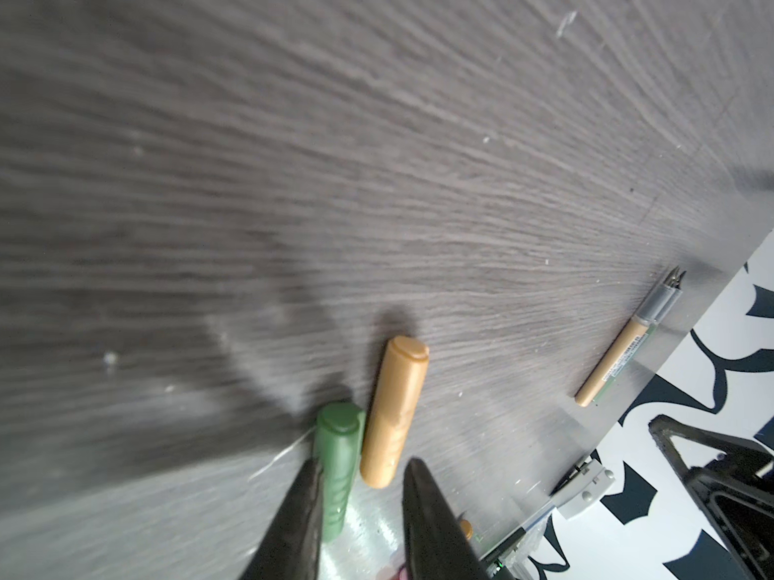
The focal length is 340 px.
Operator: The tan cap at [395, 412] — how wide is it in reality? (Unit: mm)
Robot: 13
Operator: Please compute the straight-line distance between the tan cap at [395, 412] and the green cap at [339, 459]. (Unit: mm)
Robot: 20
